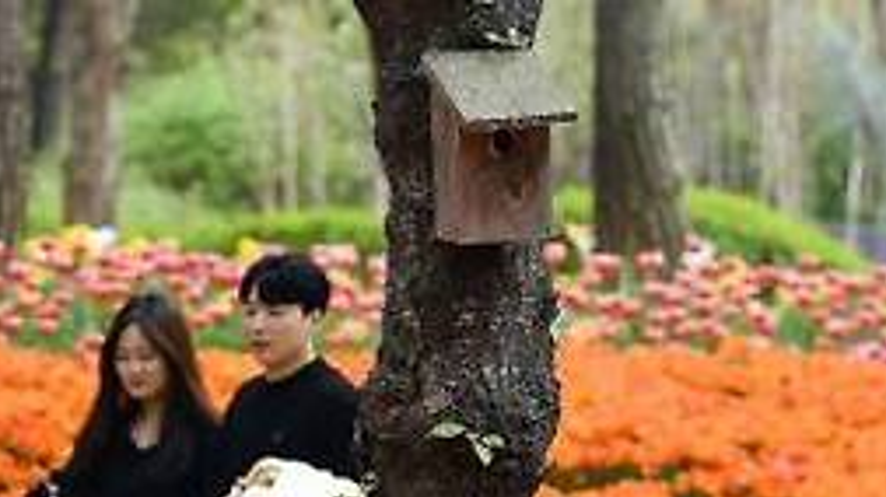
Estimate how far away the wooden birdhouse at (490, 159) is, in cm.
1446.1
